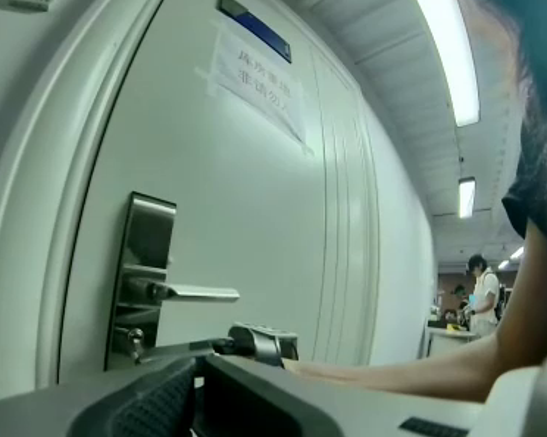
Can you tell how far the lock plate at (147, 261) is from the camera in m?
0.249
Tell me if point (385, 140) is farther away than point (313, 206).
yes
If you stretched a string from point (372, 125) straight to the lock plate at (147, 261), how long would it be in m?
1.292
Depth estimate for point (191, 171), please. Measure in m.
0.336
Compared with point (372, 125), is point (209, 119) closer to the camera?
yes
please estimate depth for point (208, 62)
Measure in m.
0.409
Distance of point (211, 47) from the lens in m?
0.425
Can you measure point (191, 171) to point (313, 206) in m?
0.347
